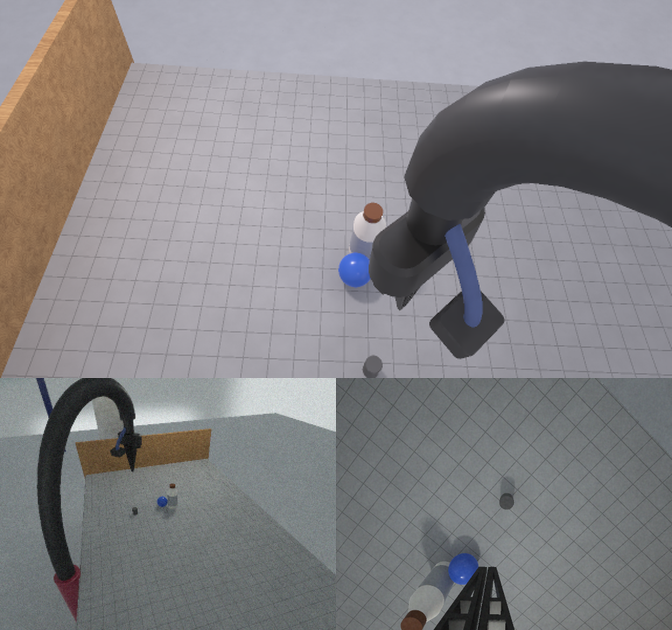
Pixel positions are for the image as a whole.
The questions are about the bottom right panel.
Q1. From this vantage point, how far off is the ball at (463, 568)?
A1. 0.312 meters.

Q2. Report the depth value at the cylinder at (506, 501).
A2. 0.306 meters.

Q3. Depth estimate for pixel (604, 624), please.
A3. 0.385 meters.

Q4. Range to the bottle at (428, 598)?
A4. 0.270 meters.

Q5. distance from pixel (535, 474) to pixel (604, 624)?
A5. 0.360 meters.

